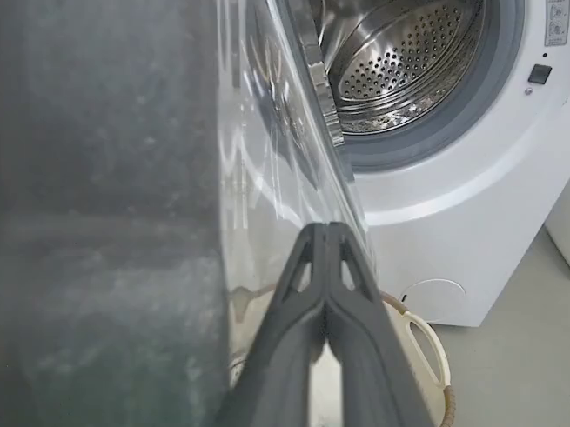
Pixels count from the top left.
1. I want to know how far pixel [510, 341] is from the camera. I need it in inches. Digits only.
29.7
2. What depth does the camera see pixel [459, 396] at, in inches? Digits only.
26.0
3. Next, the distance between pixel [430, 122] and pixel [500, 198]. I need it in inches. Digits only.
5.8
4. Distance from pixel [517, 123] to pixel [492, 409], in inches? Digits only.
17.9
5. Which has the larger depth value, pixel [500, 198] or pixel [492, 409]?
pixel [492, 409]
6. Can you tell me which is farther away, pixel [559, 51] or pixel [430, 122]?
pixel [430, 122]
